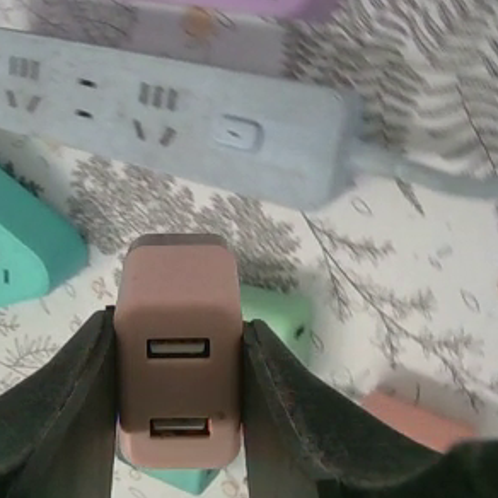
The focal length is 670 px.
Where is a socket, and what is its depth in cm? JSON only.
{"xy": [256, 135], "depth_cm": 23.8}
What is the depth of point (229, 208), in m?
0.28
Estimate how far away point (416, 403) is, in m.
0.26
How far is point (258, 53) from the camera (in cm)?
26.3
